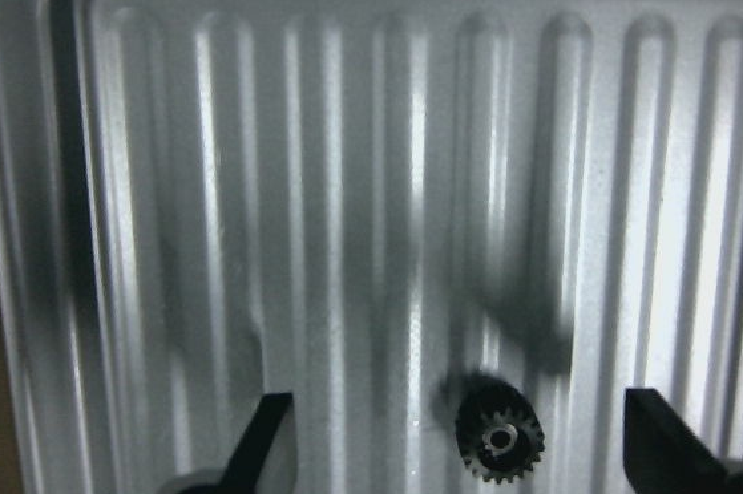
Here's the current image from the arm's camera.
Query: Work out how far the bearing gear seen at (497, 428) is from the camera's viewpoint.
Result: 15.7 cm.
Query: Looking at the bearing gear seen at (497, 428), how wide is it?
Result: 2.1 cm.
